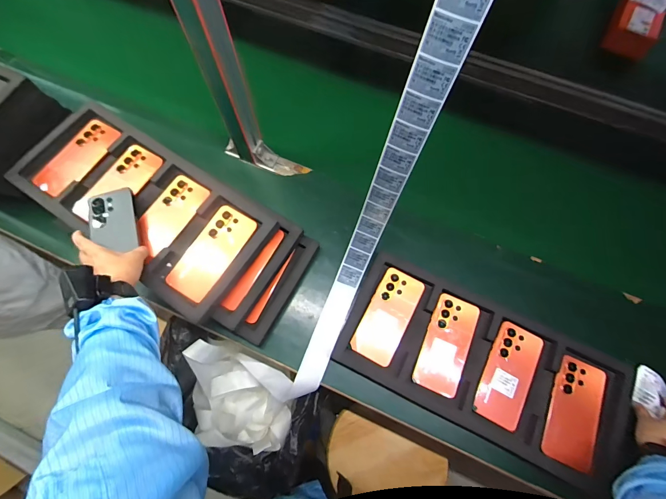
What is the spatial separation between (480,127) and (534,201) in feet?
1.100

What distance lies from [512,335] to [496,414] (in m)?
0.140

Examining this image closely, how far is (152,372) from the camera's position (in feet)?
1.101

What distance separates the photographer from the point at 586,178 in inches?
36.88

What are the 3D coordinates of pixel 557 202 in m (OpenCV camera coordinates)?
(0.734, -0.153, 1.043)

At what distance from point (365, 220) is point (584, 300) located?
60.0 centimetres

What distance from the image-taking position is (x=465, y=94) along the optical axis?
1.194 m

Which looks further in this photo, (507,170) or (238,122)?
(507,170)

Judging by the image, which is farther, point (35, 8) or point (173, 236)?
point (35, 8)

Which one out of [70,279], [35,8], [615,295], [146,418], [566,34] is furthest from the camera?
[566,34]

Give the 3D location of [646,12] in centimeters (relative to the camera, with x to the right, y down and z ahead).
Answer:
(77.4, -58.5, 78.7)

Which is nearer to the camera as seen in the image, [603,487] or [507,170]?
[603,487]

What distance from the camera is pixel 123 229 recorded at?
55.4 cm

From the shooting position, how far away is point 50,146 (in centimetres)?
63.2

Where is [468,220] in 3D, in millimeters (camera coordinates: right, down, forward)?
(612, -131, 1440)

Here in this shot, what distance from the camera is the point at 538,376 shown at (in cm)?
56.4

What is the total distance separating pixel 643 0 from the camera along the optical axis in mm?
801

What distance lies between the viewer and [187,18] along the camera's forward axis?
41.0cm

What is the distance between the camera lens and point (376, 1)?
3.580 feet

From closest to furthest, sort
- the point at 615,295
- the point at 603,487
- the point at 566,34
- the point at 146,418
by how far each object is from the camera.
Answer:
the point at 146,418, the point at 603,487, the point at 615,295, the point at 566,34

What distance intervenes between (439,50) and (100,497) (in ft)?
1.429

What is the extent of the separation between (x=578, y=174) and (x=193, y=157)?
3.565 feet

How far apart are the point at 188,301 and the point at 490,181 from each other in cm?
118.7
